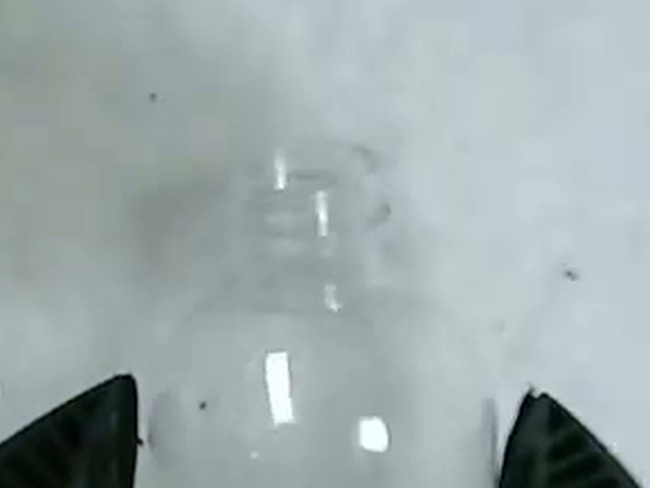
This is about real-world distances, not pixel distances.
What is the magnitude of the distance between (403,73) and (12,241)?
5.9 cm

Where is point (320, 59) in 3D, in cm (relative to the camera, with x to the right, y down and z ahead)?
(-0.1, -2.5, 13.9)

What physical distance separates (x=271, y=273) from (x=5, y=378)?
43mm

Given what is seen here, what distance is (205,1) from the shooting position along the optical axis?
0.135 m

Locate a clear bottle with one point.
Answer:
(318, 421)

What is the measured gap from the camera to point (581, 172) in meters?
0.148

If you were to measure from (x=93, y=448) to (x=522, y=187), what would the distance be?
7.0cm

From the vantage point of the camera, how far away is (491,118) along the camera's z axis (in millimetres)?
144

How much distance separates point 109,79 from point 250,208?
0.087 feet

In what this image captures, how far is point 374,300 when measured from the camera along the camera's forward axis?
0.150m

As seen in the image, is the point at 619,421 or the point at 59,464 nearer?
the point at 59,464

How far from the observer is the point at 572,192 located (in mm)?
149

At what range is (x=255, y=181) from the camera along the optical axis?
143 millimetres

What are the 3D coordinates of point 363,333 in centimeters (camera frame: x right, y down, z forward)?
(0.6, 1.3, 15.1)

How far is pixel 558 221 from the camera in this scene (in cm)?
15.0

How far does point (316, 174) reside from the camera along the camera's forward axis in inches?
5.65
